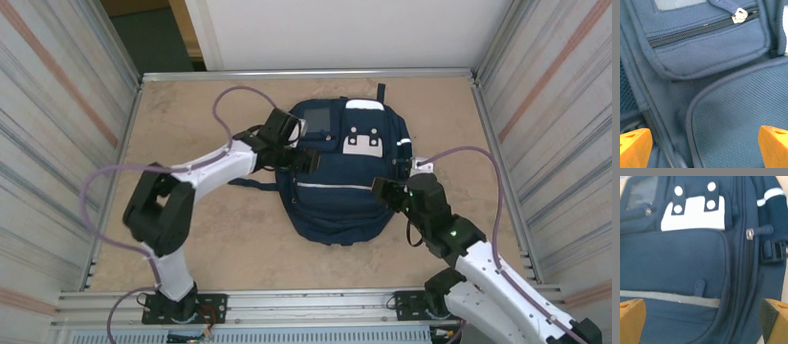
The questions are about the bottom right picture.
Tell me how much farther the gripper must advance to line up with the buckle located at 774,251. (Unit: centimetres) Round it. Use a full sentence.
The approach depth from the fingertips to the buckle located at 774,251 is about 11cm.
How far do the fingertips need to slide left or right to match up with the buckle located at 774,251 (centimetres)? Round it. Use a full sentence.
Centering the tool tip on the buckle located at 774,251 calls for a sideways translation of 10cm right.
